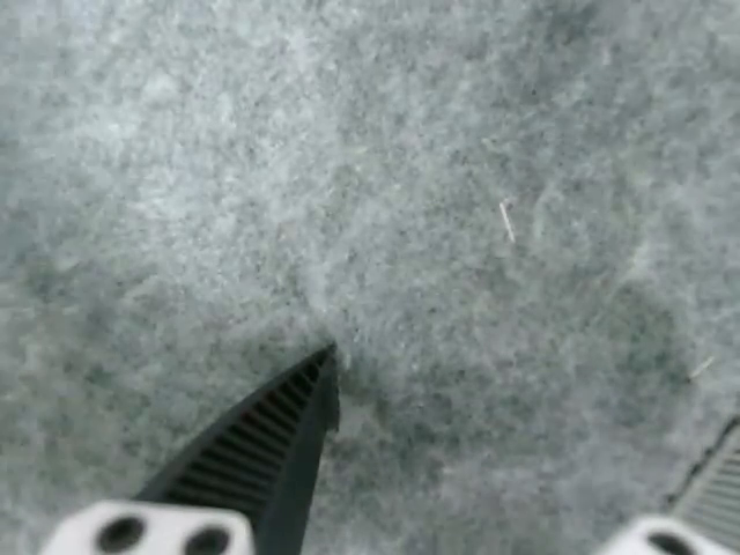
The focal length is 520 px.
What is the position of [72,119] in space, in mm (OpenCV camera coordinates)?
(-72, -38, 126)

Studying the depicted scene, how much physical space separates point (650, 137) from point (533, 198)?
0.095 ft

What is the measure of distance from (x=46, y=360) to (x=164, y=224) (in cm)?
4.4

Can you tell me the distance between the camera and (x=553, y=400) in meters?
0.123

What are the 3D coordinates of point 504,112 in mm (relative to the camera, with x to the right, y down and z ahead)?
(31, -38, 121)

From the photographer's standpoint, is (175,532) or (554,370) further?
(554,370)

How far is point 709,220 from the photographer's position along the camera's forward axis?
0.118 m

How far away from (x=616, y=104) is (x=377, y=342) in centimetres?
7.7

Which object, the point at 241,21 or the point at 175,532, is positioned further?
the point at 241,21

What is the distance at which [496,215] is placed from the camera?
12.1cm

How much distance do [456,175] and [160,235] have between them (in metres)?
0.072

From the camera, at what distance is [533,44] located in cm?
12.0

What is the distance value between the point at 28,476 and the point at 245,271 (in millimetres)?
75

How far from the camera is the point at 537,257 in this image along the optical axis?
4.76 inches

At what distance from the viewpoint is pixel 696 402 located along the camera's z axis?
121mm

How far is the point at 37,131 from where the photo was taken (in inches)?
4.98

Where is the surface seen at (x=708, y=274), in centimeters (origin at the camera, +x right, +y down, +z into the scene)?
(7.7, 0.0, 11.9)

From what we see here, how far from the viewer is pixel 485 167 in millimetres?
121

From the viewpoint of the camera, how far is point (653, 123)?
0.118m

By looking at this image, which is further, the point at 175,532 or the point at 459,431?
the point at 459,431
